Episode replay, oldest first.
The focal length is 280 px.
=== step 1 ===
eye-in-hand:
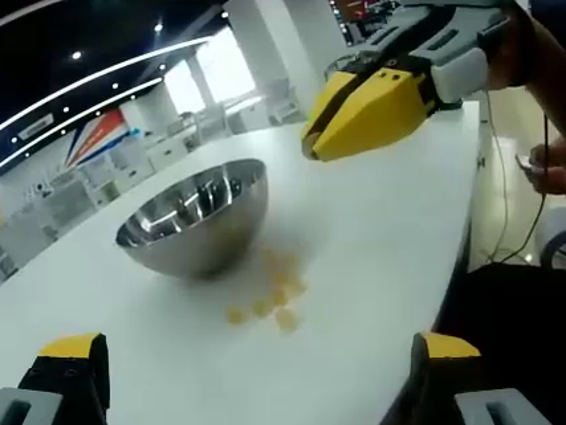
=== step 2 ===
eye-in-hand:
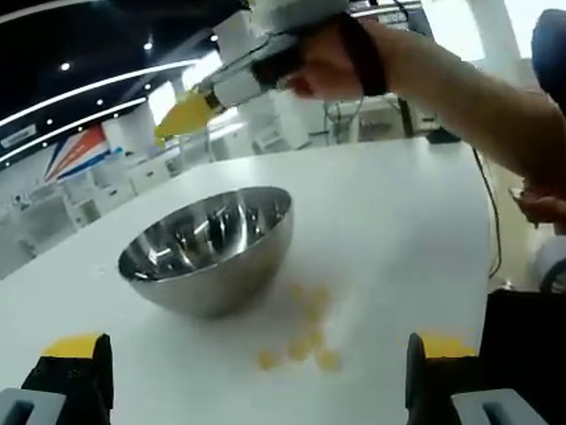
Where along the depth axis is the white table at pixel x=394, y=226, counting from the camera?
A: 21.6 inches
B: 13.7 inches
B: 13.7 inches
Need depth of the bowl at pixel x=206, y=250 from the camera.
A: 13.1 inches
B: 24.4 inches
A: 13.1 inches
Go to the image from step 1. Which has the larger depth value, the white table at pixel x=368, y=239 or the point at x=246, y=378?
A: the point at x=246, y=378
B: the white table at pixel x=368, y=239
B: the white table at pixel x=368, y=239
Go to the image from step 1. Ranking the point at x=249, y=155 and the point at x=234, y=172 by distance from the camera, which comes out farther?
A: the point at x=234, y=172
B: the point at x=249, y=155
B: the point at x=249, y=155
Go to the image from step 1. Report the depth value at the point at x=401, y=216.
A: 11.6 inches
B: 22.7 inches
A: 11.6 inches
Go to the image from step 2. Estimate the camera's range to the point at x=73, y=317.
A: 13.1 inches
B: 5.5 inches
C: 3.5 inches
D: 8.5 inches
A: 13.1 inches
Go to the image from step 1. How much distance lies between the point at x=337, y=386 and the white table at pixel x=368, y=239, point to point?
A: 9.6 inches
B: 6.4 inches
B: 6.4 inches
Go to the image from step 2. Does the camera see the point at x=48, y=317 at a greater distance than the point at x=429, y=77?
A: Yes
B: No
A: Yes
